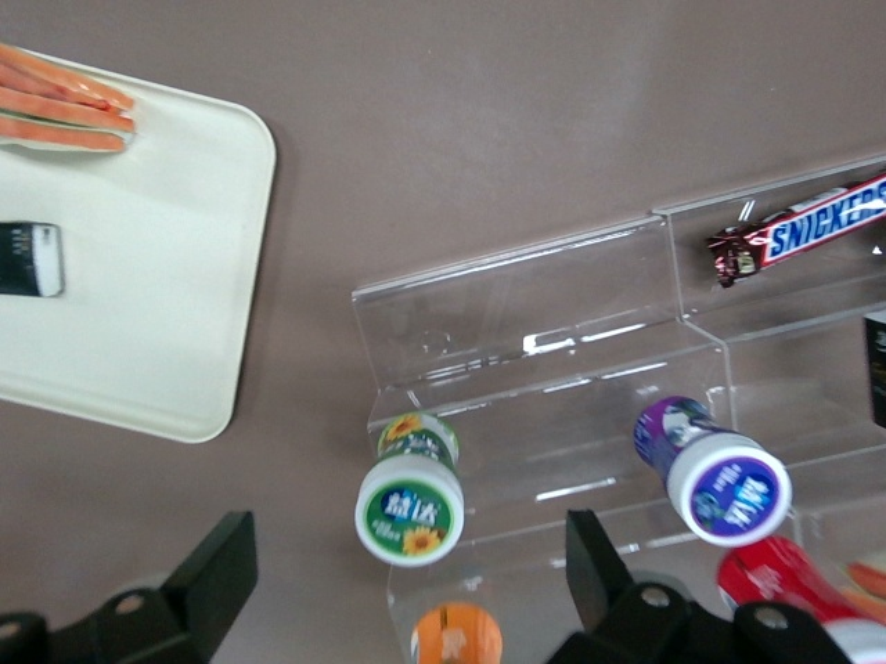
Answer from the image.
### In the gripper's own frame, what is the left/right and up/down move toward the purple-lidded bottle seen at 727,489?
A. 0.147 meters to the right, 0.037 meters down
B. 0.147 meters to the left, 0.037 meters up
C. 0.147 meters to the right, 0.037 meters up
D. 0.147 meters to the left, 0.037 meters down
A

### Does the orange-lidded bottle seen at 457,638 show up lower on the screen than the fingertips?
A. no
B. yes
B

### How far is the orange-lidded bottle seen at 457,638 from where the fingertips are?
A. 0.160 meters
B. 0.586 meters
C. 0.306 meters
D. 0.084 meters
A

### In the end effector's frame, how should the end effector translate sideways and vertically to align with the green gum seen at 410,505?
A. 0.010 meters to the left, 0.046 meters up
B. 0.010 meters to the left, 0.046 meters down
B

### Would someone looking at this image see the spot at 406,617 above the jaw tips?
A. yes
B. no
B

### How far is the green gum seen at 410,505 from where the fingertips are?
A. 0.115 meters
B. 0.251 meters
A

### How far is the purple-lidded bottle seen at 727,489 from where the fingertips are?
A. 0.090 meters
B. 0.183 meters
B

